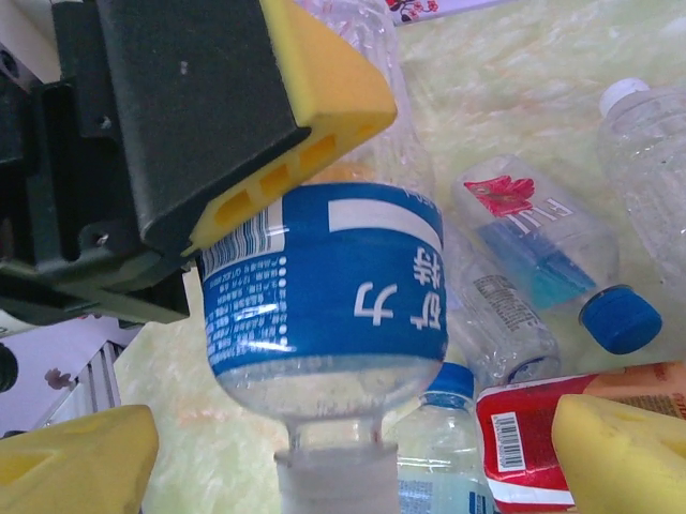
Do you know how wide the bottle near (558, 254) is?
The real width of the bottle near (558, 254) is roughly 5.8 cm.
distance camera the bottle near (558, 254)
The z-distance from the camera to the bottle near (558, 254) is 22.7 cm.
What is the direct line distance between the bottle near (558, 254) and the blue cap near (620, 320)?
The distance separating the bottle near (558, 254) and the blue cap near (620, 320) is roughly 4.5 cm.
